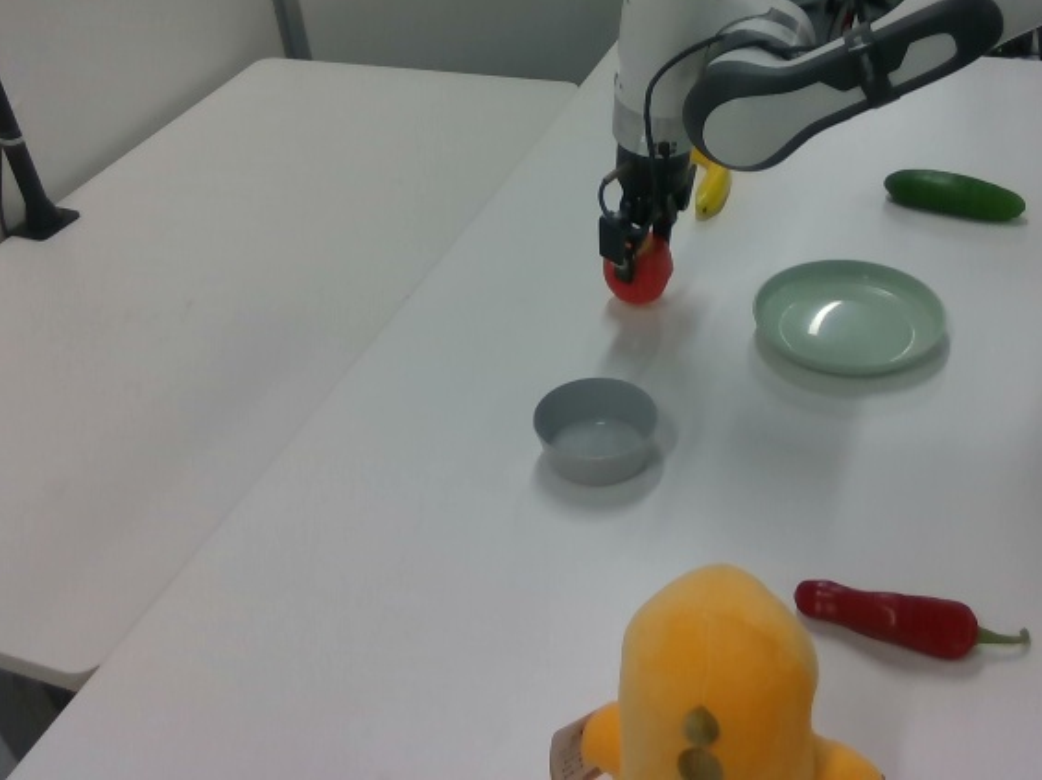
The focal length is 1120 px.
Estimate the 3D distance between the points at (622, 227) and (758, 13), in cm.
25.3
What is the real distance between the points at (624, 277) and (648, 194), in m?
0.12
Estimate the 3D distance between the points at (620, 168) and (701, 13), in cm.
19.7
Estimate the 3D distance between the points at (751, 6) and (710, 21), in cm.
3.7
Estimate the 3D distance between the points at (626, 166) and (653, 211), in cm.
6.2
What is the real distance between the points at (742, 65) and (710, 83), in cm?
3.0
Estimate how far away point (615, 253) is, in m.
1.17
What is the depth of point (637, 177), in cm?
111.6
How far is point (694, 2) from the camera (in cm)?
96.9
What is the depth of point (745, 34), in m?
0.97
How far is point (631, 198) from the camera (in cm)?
113.6
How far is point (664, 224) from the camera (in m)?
1.23
